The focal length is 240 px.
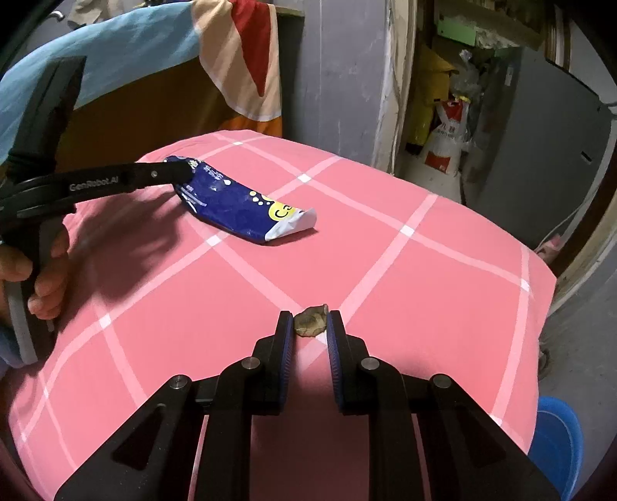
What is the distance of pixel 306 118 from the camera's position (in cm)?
57.5

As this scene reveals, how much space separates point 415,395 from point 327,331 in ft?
0.192

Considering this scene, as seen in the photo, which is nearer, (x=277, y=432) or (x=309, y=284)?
(x=277, y=432)

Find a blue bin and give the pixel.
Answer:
[555,435]

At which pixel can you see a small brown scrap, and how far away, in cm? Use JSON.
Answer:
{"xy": [310, 320], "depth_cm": 12.2}

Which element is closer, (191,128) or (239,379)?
(239,379)

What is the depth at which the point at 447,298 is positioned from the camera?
12.6 cm

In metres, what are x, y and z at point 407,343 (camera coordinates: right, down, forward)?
(0.054, 0.046, 0.113)

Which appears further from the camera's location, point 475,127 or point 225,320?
point 475,127

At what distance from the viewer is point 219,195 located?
7.07 inches

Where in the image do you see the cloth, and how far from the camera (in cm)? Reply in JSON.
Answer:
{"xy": [424, 278], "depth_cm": 14.1}

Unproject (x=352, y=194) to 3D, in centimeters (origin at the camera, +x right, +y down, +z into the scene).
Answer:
(4.1, -5.6, 20.1)

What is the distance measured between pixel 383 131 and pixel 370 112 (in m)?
0.060

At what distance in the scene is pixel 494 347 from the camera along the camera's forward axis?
0.094m

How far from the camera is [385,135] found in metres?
0.509

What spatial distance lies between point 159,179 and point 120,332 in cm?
11.5

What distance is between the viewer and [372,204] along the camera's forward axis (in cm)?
19.2

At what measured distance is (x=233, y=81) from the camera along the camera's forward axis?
0.327 meters

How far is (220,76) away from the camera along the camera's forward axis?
0.300m

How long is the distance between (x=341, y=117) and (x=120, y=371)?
0.638 meters
